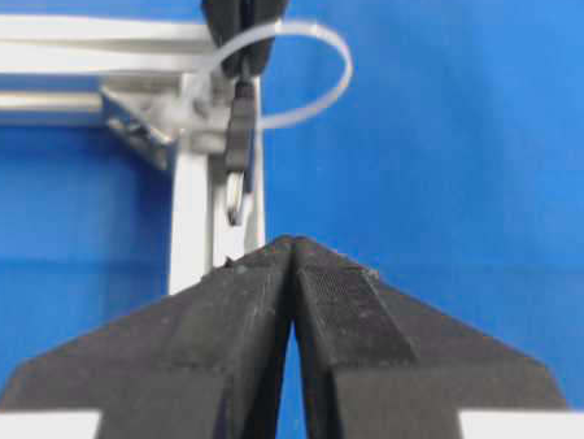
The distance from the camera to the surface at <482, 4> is 40 cm.
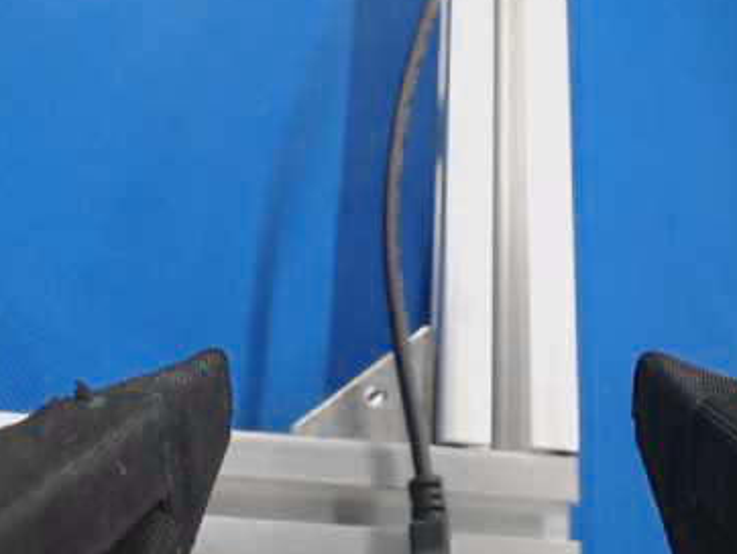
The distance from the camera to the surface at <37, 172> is 33 cm.
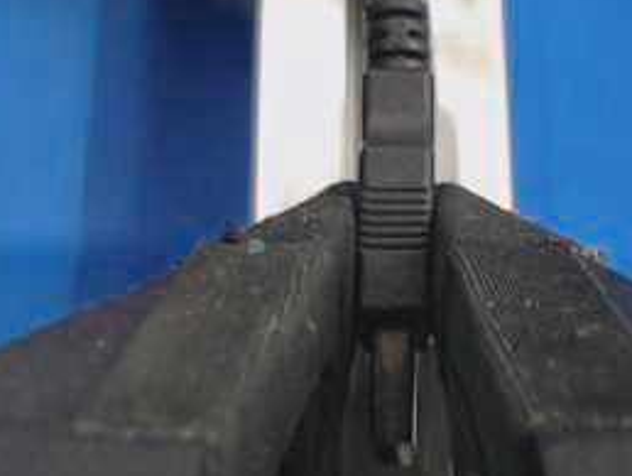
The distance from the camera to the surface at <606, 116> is 21 cm.
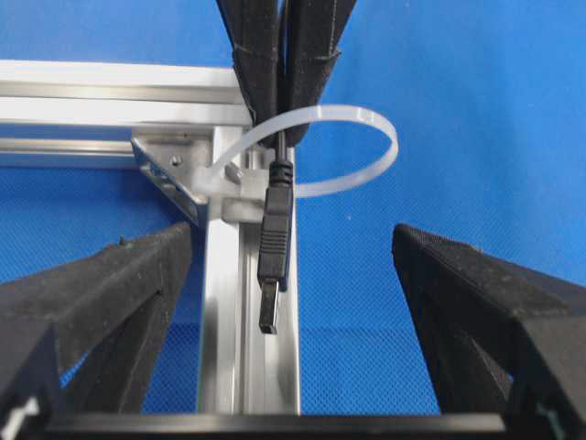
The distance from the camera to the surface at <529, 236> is 23 cm.
